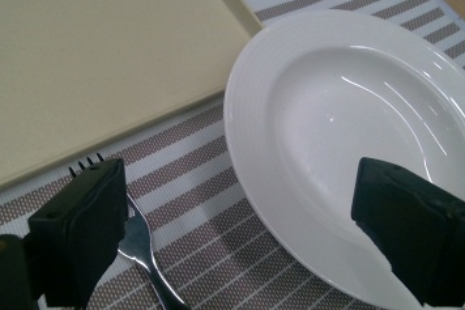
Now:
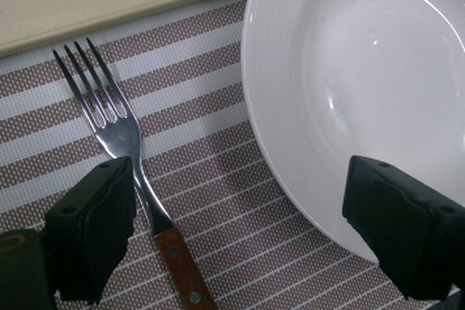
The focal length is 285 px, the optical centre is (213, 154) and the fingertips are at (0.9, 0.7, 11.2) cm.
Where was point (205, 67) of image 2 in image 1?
[197, 161]
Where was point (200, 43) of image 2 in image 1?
[189, 143]
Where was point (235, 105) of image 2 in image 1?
[229, 188]
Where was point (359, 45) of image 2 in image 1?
[319, 123]
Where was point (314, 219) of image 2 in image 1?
[326, 277]
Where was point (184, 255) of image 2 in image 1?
out of view
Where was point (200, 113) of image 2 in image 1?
[199, 200]
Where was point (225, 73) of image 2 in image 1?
[215, 163]
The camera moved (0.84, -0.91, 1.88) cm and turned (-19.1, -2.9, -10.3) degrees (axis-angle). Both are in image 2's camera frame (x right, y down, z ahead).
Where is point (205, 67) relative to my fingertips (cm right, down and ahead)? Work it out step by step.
In image 1: (197, 161)
Lens distortion: small
Corrected for the turn = (197, 161) rotated by (19.1, 2.9, 10.3) degrees = (219, 62)
Disparity in x = 219 − 205 = 14 px
Pixels from centre = 219 − 213 = 6 px
Depth = (focal length × move right − pixels from centre × move ahead) ÷ disparity = (285 × 0.84 − 6 × 1.88) ÷ 14 = (239.4 − 11.28) ÷ 14 = 228.12 ÷ 14 = 16.3 cm
Right of the camera = (x − centre x) × depth ÷ focal length = (205 − 213) × 16.3 ÷ 285 = -0.5 cm
Down from the camera = (y − centre y) × depth ÷ focal length = (67 − 154) × 16.3 ÷ 285 = -5.0 cm
Offset = (right, down, depth) − fingertips = (-0.5, -5.0, 16.3) − (0.9, 0.7, 11.2) = (-1.4, -5.7, 5.1) cm
Would the fingertips close on that exact spot? no
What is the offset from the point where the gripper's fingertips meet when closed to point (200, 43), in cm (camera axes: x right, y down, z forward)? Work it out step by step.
In image 1: (189, 143)
Lens distortion: small
Corrected for the turn = (189, 143) rotated by (19.1, 2.9, 10.3) degrees = (214, 40)
Disparity in x = 214 − 200 = 14 px
Pixels from centre = 214 − 213 = 1 px
Depth = (focal length × move right − pixels from centre × move ahead) ÷ disparity = (285 × 0.84 − 1 × 1.88) ÷ 14 = (239.4 − 1.88) ÷ 14 = 237.52 ÷ 14 = 17.0 cm
Right of the camera = (x − centre x) × depth ÷ focal length = (200 − 213) × 17.0 ÷ 285 = -0.8 cm
Down from the camera = (y − centre y) × depth ÷ focal length = (43 − 154) × 17.0 ÷ 285 = -6.6 cm
Offset = (right, down, depth) − fingertips = (-0.8, -6.6, 17.0) − (0.9, 0.7, 11.2) = (-1.7, -7.3, 5.8) cm
Would the fingertips close on that exact spot? no
